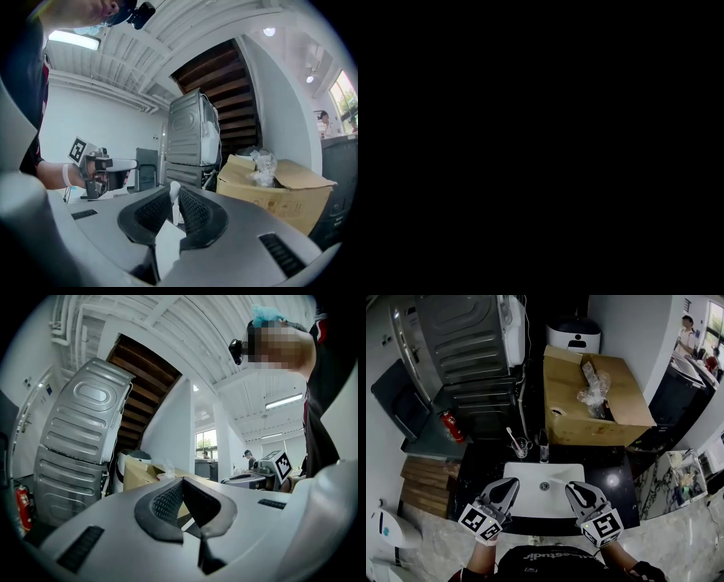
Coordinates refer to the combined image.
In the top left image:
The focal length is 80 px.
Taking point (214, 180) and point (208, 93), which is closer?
point (214, 180)

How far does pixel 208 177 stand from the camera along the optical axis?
73.2 cm

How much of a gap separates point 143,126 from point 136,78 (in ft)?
4.112

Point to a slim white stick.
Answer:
[174,208]

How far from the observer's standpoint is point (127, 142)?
75.46 inches

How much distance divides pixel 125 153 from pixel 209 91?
90.81 inches

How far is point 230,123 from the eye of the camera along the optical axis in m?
1.734

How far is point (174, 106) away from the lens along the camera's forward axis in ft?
3.504

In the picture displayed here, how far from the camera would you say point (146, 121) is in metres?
2.372

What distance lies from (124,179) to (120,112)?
2324 mm

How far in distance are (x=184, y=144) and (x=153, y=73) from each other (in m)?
1.382

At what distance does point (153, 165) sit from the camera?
2.181 metres

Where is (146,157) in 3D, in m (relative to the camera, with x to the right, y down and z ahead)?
(-0.851, 0.383, 2.086)

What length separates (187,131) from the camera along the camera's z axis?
862mm

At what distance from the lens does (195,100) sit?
86.0cm

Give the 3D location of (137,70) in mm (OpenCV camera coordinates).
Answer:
(-819, -1439, 1272)

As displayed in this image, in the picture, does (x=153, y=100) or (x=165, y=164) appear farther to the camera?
(x=153, y=100)

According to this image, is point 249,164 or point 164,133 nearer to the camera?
point 249,164
